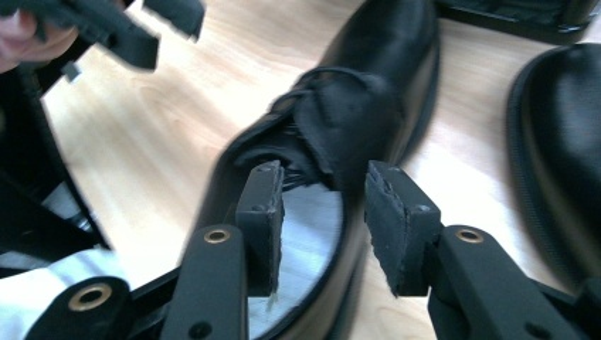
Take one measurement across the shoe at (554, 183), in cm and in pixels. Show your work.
Physical span ≈ 12.1 cm
Opposite edges: (554, 50), (554, 268)
Apparent span = 268 − 50 = 218 px
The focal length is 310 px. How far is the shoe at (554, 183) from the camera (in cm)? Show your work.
Depth = focal length × physical span ÷ apparent span = 310 × 12.1 ÷ 218 = 17.2 cm
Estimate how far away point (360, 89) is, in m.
0.154
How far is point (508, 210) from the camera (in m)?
0.186
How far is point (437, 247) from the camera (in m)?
0.069
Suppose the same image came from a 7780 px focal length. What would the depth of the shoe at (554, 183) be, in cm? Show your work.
Depth = focal length × physical span ÷ apparent span = 7780 × 12.1 ÷ 218 = 431.8 cm
